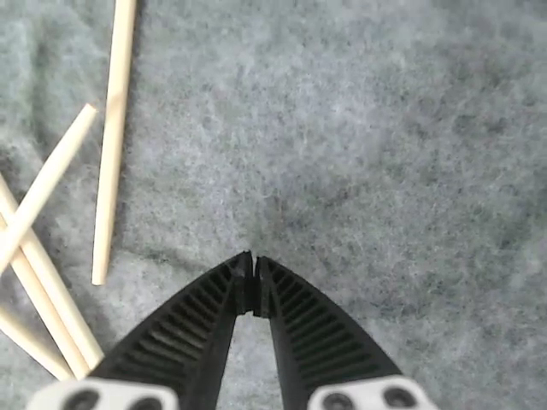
lens-to-point at (25, 136) distance: 0.13 m
real distance the point at (25, 136) to the point at (456, 191): 0.14 m
real distance the point at (66, 99) to the point at (511, 38): 0.14 m
the point at (408, 235) z distance from camera: 0.12 m
camera range to the point at (75, 182): 0.13 m
